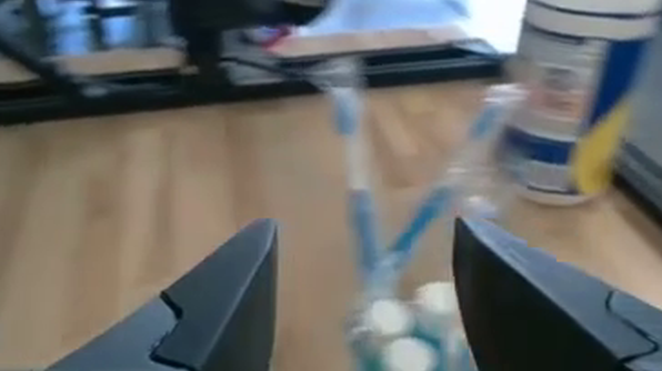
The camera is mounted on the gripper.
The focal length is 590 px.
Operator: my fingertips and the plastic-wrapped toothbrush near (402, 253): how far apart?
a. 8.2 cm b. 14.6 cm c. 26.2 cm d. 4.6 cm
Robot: c.
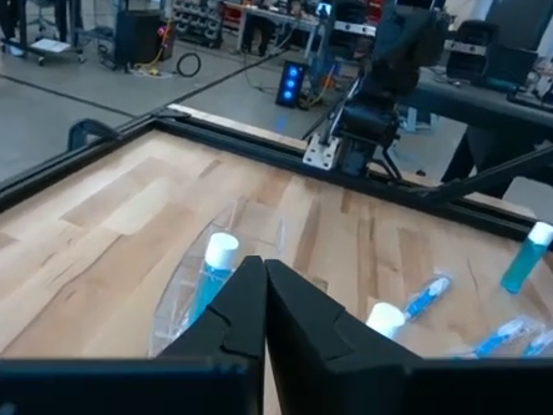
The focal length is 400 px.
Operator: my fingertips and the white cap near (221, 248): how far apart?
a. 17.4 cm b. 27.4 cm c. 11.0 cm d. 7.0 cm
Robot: a.
